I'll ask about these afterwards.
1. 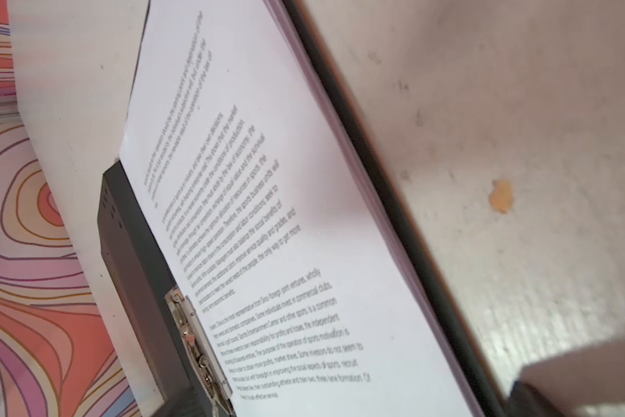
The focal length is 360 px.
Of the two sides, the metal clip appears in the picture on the left.
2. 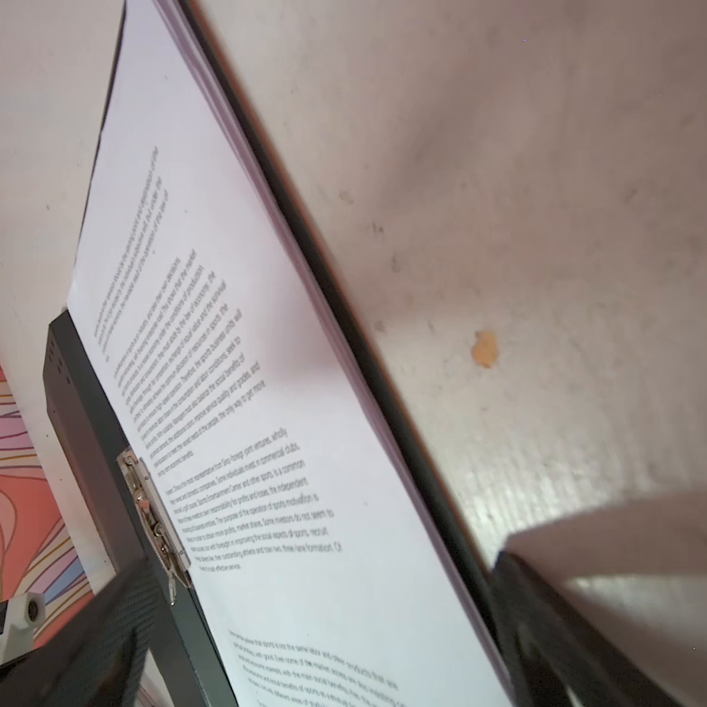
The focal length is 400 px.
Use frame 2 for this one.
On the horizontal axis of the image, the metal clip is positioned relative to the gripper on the left.
